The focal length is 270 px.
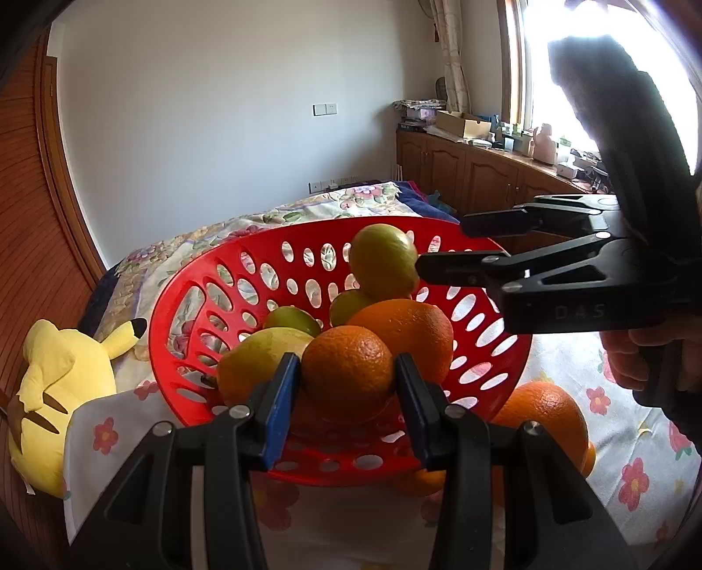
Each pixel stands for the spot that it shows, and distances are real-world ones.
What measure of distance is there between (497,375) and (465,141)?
64.44 inches

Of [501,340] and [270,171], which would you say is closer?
[501,340]

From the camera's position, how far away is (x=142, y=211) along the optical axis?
4.805 ft

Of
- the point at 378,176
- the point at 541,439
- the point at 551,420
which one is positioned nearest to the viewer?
the point at 541,439

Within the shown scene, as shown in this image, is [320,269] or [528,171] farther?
[528,171]

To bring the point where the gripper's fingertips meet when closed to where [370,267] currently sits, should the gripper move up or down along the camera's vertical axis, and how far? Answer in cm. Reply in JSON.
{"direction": "up", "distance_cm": 5.3}

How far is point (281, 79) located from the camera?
53.07 inches

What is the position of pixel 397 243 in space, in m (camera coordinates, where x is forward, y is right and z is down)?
(0.204, 0.038, -0.037)

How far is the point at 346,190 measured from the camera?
125.7cm

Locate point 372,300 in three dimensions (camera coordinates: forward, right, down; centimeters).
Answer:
(21.8, 1.9, 0.8)

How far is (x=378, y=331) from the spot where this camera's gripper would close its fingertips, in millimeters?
33

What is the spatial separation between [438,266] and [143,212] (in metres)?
2.11

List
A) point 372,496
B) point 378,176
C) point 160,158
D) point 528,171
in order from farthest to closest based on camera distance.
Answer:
point 378,176
point 160,158
point 528,171
point 372,496

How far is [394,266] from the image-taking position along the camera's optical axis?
203 millimetres

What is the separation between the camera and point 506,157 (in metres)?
1.10

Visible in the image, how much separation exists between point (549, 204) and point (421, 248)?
0.12 m

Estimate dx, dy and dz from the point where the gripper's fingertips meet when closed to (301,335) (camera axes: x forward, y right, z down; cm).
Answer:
(2.0, -2.7, -0.9)

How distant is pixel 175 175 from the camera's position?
1.45 m

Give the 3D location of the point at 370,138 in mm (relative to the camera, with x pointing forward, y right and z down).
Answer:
(1856, 170, -1189)

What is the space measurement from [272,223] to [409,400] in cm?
107.9

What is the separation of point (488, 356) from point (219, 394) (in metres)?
0.17

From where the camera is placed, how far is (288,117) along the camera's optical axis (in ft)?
5.07

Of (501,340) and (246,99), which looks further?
(246,99)

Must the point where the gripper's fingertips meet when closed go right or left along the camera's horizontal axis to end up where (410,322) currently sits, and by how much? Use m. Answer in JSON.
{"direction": "right", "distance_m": 0.037}

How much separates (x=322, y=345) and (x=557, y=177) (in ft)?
4.44

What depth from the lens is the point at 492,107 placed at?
4.407ft

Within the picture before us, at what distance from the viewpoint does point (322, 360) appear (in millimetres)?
103
